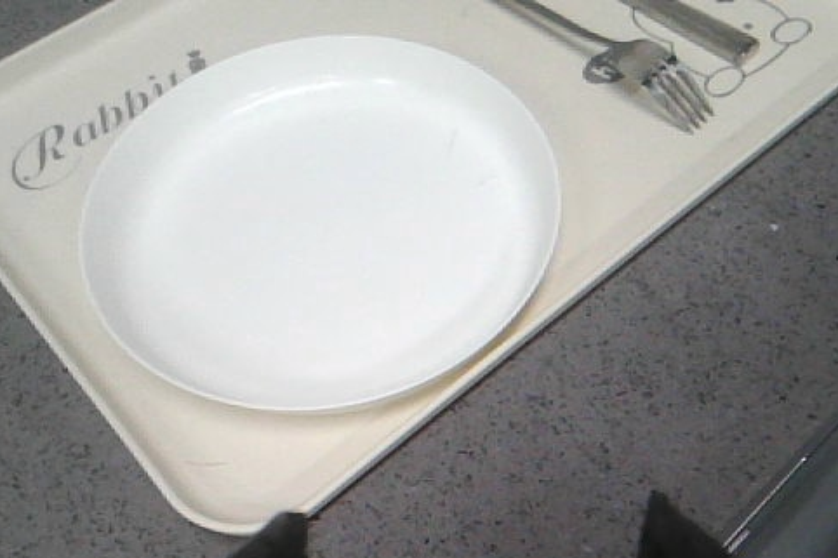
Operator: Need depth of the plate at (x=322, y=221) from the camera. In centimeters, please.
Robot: 34.8 centimeters.
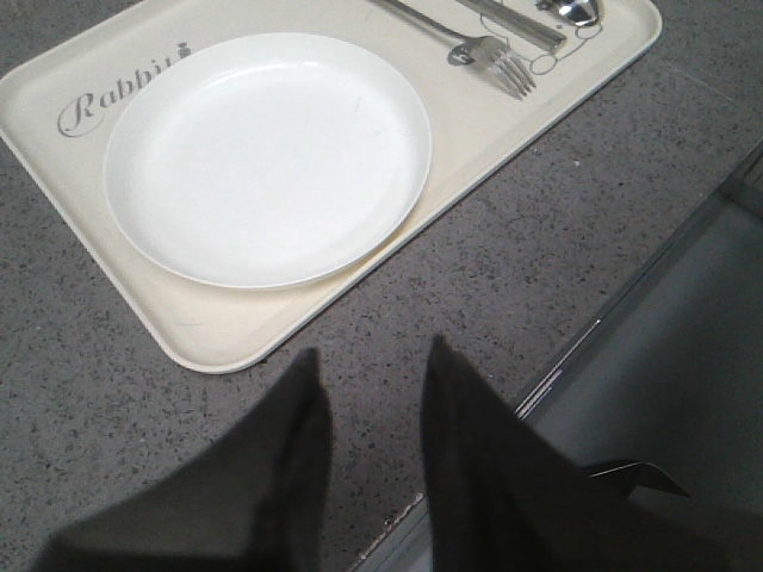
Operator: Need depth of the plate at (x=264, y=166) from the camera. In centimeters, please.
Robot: 34.8 centimeters.
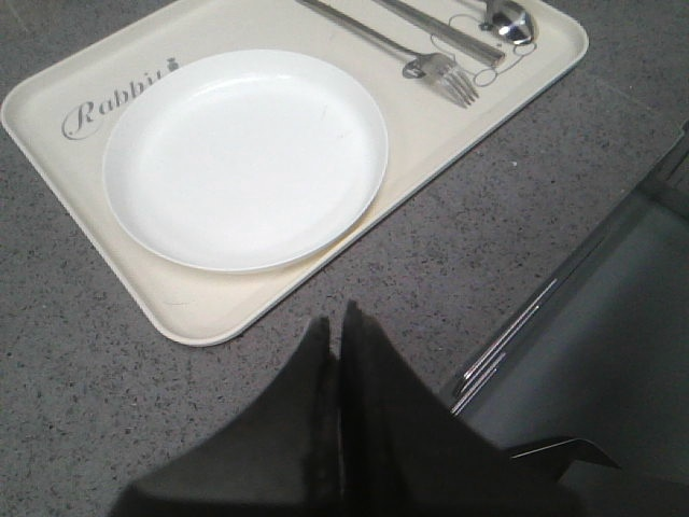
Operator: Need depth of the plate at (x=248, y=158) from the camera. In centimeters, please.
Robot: 36.3 centimeters.
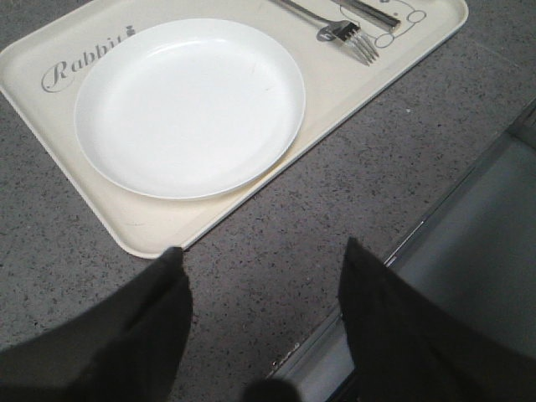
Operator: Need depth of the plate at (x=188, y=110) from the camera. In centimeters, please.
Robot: 34.8 centimeters.
